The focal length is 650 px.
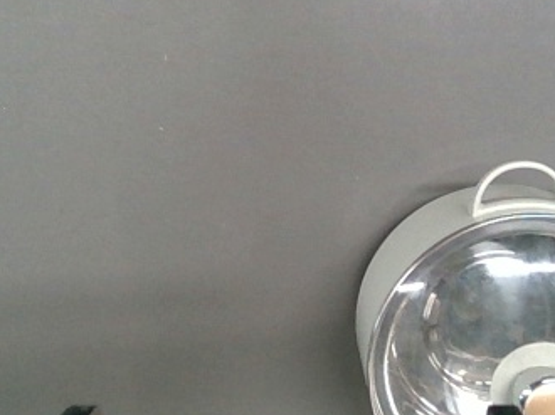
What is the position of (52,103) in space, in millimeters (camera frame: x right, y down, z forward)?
(-199, -93, 592)

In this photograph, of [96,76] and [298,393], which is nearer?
[96,76]

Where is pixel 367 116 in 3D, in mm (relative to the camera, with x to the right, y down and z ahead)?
(80, -81, 576)

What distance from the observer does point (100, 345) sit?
0.633 meters

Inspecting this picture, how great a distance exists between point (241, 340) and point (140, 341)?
96 millimetres

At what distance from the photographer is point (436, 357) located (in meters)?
0.578

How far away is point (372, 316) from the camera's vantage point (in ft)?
1.663

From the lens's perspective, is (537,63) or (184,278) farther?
(184,278)

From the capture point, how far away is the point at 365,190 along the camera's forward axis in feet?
1.931

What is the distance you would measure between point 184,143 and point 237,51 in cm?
9.5

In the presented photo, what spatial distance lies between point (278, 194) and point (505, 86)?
22.4cm

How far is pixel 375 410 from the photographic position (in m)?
0.484

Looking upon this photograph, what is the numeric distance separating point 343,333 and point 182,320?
0.153m

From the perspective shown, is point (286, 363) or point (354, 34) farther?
point (286, 363)

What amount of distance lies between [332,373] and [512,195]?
25.4 centimetres

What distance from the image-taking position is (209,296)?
0.617 metres

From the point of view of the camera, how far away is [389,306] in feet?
1.557

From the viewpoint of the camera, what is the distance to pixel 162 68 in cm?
57.9

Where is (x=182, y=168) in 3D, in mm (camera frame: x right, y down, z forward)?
(-85, -35, 596)

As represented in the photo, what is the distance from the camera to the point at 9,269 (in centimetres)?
62.4

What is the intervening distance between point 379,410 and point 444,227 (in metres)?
0.145
